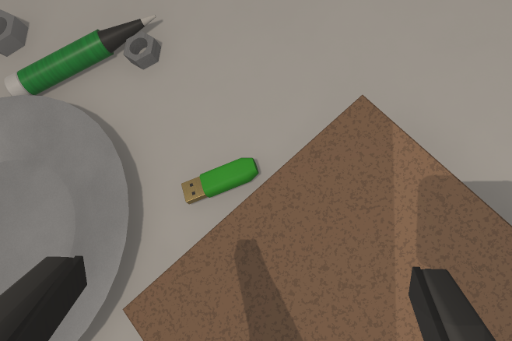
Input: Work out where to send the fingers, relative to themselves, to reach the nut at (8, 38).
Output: 18.6 centimeters left, then 2.5 centimeters up, then 25.2 centimeters forward
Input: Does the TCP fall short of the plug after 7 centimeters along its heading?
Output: yes
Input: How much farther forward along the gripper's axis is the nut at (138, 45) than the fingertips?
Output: 23.4 centimeters
